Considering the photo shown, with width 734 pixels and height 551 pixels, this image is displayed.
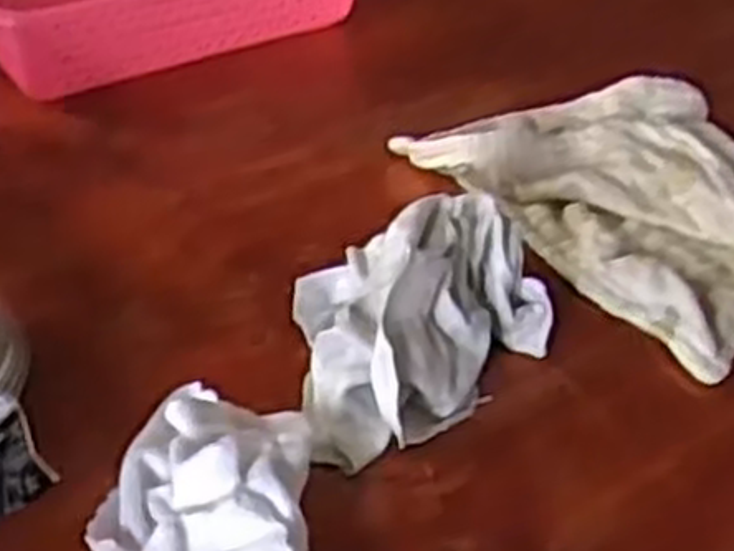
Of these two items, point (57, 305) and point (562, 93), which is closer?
point (57, 305)

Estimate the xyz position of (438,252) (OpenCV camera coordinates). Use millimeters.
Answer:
(37, -11, 638)

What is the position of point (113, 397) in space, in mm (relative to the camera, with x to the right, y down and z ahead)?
(-126, 61, 607)

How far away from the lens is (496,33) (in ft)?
3.031

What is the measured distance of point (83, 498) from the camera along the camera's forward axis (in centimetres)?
56.2

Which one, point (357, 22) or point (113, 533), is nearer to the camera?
point (113, 533)

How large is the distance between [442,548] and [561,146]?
0.324 m

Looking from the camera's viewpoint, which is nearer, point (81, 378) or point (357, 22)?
point (81, 378)

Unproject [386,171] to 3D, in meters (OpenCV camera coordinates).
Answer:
(0.012, -0.064, 0.783)

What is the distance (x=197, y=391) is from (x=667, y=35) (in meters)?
0.501

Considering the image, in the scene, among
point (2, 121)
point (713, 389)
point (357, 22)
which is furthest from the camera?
point (357, 22)

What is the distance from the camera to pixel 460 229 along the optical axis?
653 mm

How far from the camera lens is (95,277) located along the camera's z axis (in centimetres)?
68.1

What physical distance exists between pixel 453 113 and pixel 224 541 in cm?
41.8

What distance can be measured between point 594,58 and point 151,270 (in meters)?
0.375

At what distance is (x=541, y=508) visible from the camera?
0.577 meters

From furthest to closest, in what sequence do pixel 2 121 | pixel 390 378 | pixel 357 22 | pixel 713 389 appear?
1. pixel 357 22
2. pixel 2 121
3. pixel 713 389
4. pixel 390 378

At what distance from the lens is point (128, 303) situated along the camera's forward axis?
2.143 ft

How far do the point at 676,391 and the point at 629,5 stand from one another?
409 mm

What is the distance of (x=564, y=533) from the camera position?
566 millimetres

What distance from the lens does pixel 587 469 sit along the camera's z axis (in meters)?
0.599

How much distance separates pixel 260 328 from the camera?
0.655 m

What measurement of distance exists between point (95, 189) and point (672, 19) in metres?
0.458
